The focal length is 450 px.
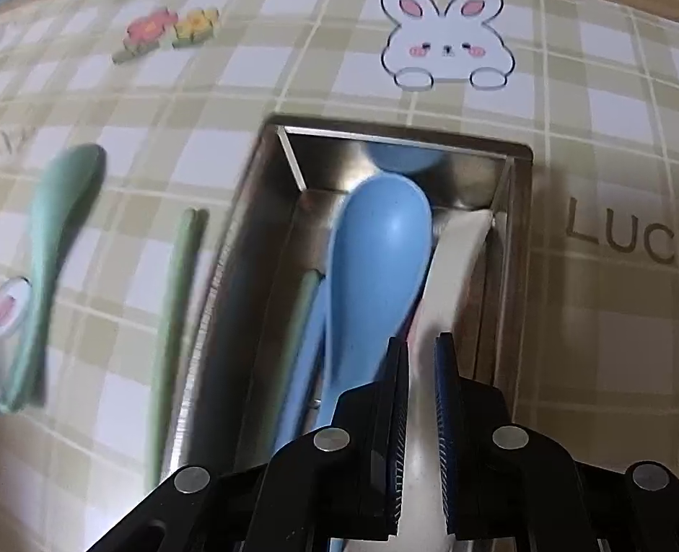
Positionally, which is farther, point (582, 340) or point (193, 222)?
point (193, 222)

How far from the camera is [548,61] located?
20.0 cm

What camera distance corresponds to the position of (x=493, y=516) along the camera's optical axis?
64mm

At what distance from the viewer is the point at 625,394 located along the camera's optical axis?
0.141 meters

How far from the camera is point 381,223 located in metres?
0.159

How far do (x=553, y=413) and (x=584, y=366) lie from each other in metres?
0.022

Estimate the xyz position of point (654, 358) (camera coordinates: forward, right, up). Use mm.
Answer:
(143, 123, -35)

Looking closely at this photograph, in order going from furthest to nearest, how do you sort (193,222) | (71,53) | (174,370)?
1. (71,53)
2. (193,222)
3. (174,370)

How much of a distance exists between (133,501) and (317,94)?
204mm

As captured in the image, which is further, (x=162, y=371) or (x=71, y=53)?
(x=71, y=53)

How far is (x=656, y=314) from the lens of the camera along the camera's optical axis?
148 mm

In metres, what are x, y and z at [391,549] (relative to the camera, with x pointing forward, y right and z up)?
(0.114, 0.012, -0.081)

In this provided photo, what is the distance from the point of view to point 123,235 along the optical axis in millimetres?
196

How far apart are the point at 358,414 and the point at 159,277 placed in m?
0.128

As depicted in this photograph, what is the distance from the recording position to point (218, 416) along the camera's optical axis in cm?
13.8

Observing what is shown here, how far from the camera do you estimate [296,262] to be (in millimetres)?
177

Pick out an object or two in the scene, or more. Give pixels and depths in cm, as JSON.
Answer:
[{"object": "blue spoon", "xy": [382, 259], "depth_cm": 15.8}, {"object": "white spoon", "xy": [462, 266], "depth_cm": 14.5}, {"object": "tray", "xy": [519, 230], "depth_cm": 12.8}, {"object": "chopsticks", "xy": [177, 302], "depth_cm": 18.0}, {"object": "mint spoon", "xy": [58, 230], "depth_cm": 19.2}]

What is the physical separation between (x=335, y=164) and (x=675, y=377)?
161mm
